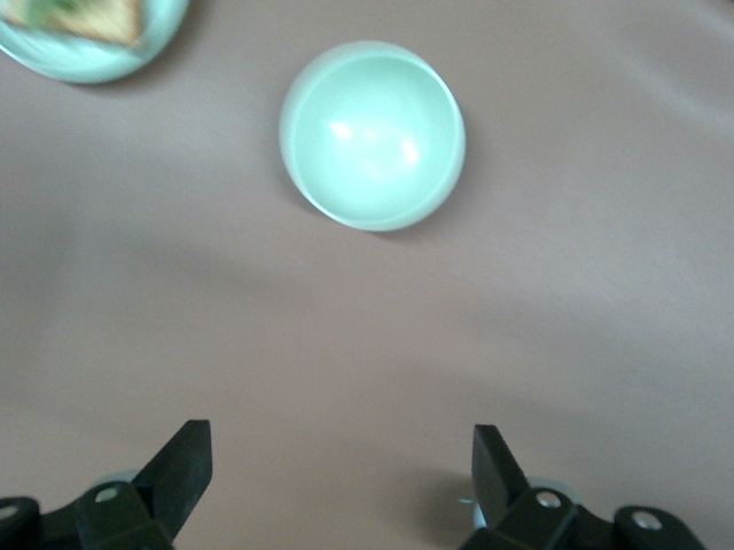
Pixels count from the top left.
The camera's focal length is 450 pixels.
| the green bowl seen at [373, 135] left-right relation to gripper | right |
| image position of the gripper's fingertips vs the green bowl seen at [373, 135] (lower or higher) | lower |
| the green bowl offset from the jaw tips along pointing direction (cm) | 23 |
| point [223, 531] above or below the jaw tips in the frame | below |
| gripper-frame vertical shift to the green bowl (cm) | up by 17 |
